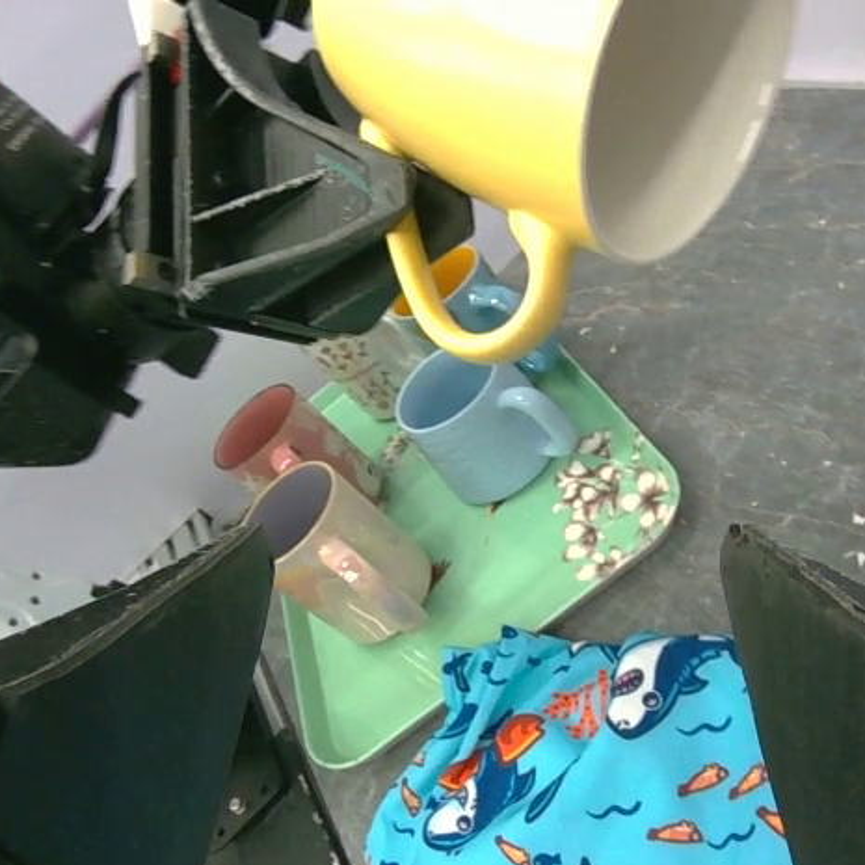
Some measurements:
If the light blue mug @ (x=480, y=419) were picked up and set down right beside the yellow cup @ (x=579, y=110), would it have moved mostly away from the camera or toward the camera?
Toward the camera.
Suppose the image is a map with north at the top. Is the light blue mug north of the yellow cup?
No.
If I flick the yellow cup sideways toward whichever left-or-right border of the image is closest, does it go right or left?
Right.
